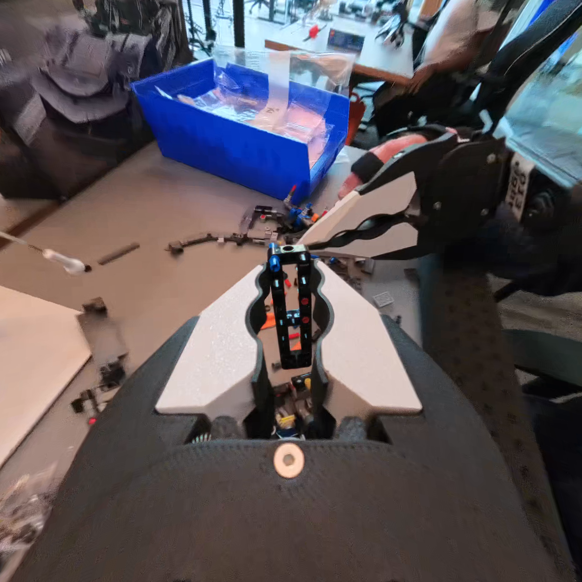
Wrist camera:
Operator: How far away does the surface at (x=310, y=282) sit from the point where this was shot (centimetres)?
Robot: Roughly 13.1 centimetres
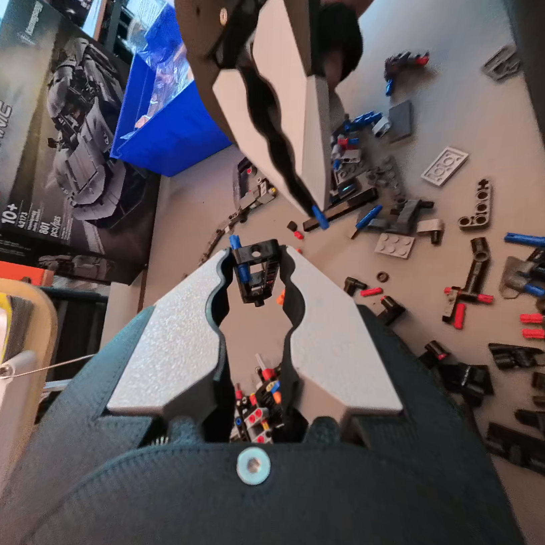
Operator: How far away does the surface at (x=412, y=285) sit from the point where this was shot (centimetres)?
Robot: Roughly 19.7 centimetres
